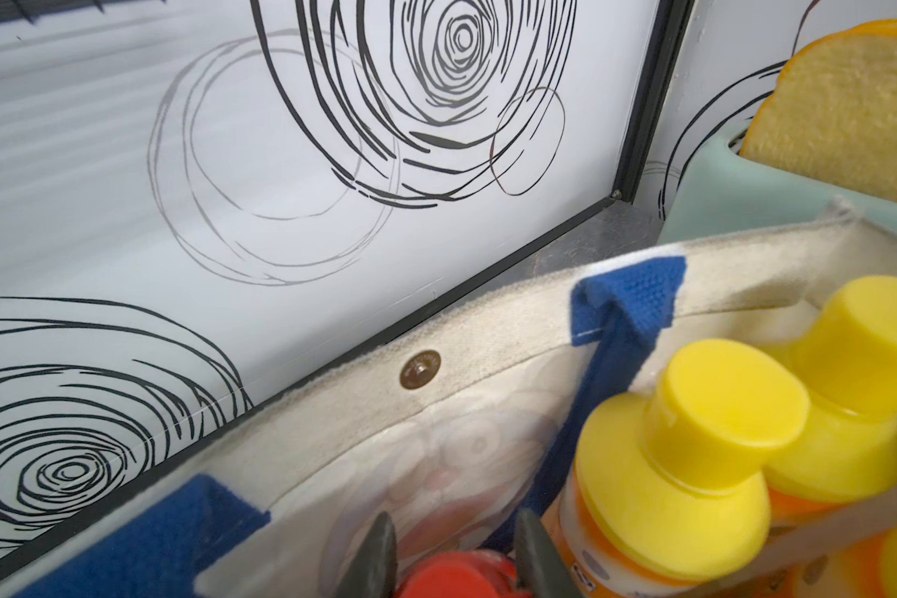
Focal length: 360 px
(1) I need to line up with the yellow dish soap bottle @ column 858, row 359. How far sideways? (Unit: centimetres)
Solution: right: 10.5 cm
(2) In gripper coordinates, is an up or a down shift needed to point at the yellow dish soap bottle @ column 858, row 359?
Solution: up
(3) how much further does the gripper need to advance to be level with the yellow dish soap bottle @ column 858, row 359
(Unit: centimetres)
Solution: 1.8 cm
